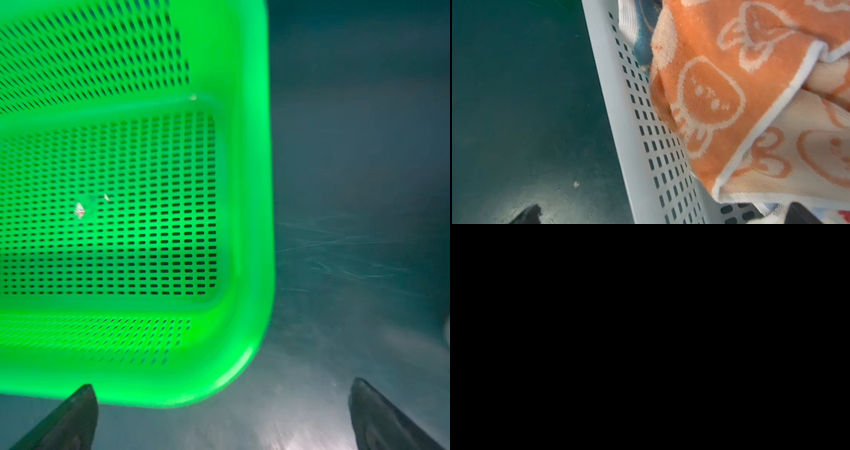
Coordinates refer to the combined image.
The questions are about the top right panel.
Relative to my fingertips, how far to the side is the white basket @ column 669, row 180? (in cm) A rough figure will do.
Approximately 1 cm to the right.
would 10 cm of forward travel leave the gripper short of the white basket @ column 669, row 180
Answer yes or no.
no
